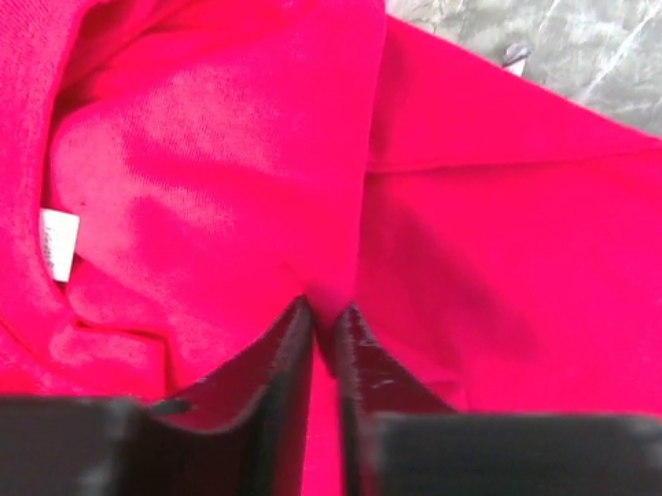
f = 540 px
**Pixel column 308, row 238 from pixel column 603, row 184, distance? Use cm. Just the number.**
10.7

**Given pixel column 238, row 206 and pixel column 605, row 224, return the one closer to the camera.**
pixel column 238, row 206

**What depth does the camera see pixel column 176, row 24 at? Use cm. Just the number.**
15.2

